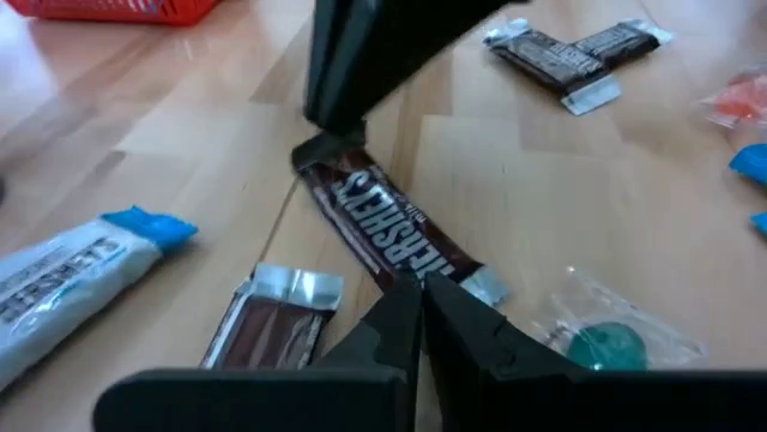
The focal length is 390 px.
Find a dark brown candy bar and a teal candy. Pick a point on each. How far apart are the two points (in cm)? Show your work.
Dark brown candy bar: at (624, 42), depth: about 21.0 cm
Teal candy: at (605, 348), depth: about 10.1 cm
Difference across the image: about 14.9 cm
Depth difference = 21.0 - 10.1 = 10.9 cm
Straight-line distance = sqrt(difference across the image^2 + depth difference^2) = sqrt(14.9^2 + 10.9^2) = 18.5 cm
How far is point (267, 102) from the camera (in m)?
0.190
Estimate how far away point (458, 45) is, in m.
0.228
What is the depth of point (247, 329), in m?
0.100
